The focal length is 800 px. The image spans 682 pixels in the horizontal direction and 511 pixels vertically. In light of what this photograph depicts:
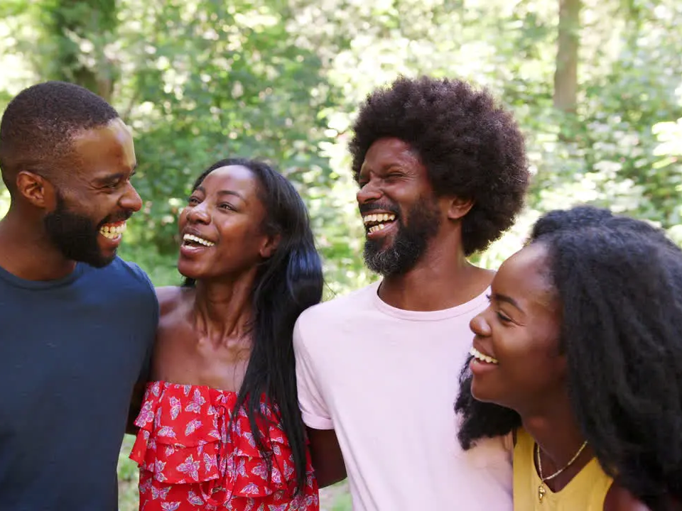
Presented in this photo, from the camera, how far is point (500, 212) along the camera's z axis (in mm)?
2908

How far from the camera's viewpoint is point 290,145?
7844 millimetres

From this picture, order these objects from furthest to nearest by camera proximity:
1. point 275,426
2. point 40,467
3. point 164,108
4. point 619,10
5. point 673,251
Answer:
point 619,10 > point 164,108 > point 275,426 > point 40,467 > point 673,251

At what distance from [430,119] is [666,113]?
266 inches

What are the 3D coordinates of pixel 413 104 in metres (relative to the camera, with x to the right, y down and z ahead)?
(0.26, -0.54, 2.86)

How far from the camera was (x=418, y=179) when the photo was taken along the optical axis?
274 cm

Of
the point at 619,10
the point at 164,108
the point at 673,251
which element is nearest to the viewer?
the point at 673,251

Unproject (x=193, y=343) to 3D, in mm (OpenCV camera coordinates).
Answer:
(-563, 335, 3029)

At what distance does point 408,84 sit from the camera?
117 inches

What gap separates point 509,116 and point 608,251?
1294mm

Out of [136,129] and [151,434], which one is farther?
[136,129]

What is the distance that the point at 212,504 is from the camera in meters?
2.73

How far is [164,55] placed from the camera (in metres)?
8.07

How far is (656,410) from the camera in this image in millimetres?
1638

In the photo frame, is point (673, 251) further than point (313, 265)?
No

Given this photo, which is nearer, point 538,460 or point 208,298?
point 538,460

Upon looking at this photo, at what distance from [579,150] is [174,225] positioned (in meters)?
4.21

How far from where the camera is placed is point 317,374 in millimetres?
2704

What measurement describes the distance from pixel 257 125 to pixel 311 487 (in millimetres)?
5458

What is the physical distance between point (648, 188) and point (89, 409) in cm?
664

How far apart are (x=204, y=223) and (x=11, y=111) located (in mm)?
795

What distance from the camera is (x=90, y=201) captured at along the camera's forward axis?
2.52 meters

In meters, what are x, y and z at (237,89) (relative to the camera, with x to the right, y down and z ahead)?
(-1.08, -1.73, 8.29)
